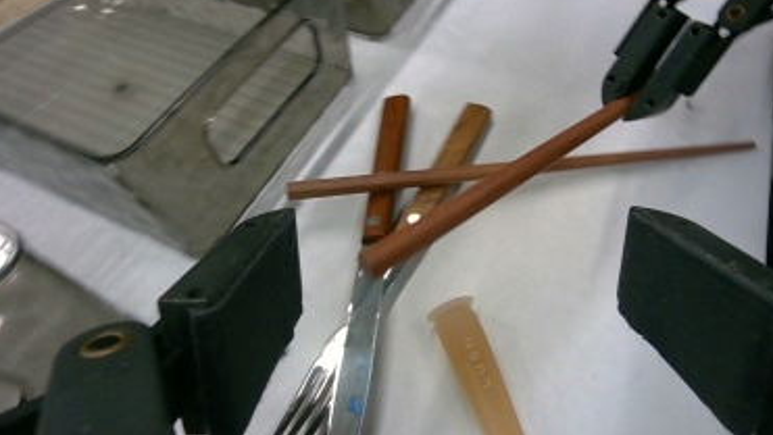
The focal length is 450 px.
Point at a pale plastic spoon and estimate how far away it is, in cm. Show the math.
Location: (482, 375)
Endpoints: (460, 388), (501, 371)
Span in the image = √((501 − 460)² + (388 − 371)²) = 44 px
Actual span ≈ 1.7 cm
Depth = focal length × actual span / span in the image = 450 × 1.7 / 44 = 17.4 cm
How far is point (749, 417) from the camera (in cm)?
6.8
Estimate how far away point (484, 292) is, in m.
0.204
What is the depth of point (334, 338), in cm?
19.3
